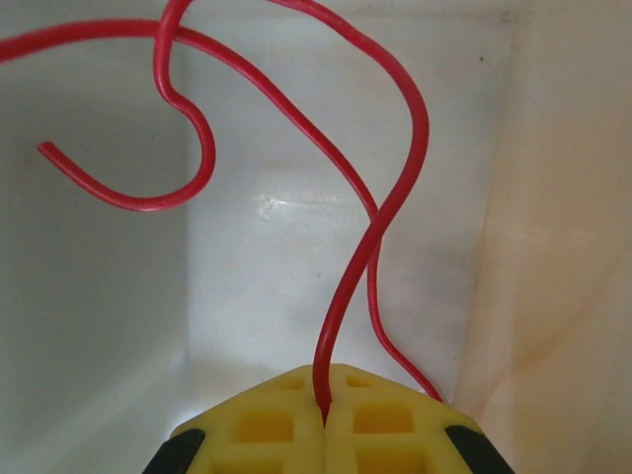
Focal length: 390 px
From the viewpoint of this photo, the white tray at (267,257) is 13.2 cm away.
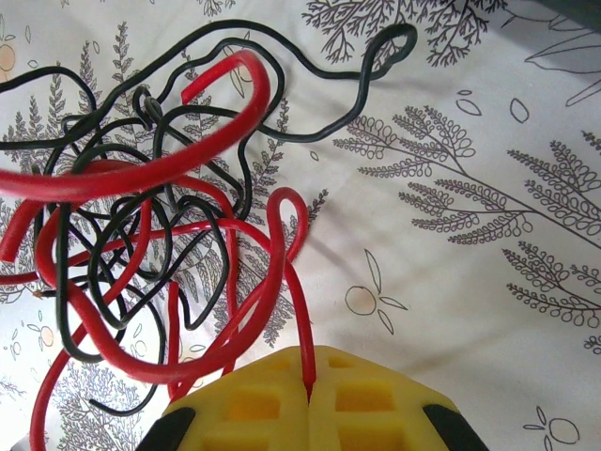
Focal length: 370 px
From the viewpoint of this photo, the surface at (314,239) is 10.2 cm away.
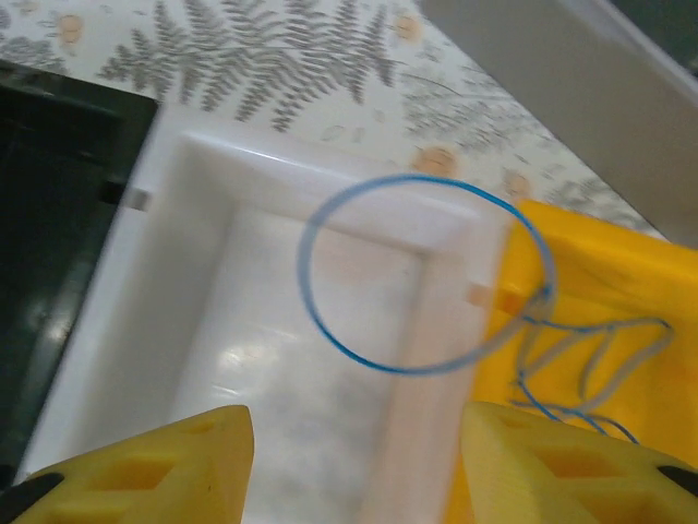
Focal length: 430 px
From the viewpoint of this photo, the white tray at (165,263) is 15.5 cm away.
